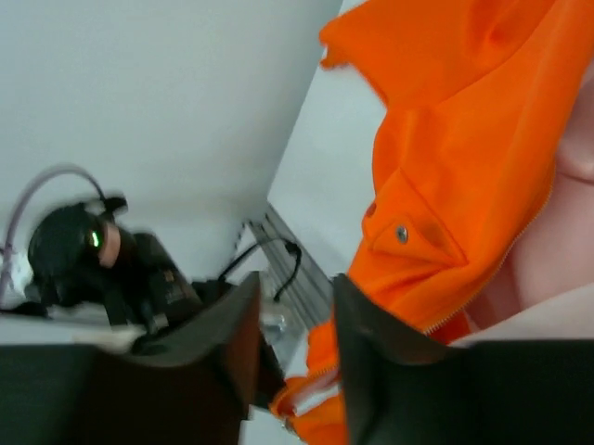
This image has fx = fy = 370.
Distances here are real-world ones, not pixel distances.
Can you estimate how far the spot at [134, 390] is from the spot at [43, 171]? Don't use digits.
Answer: Thirty-four inches
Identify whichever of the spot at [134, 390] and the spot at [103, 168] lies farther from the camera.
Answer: The spot at [103, 168]
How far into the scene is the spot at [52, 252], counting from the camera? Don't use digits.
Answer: Ten inches
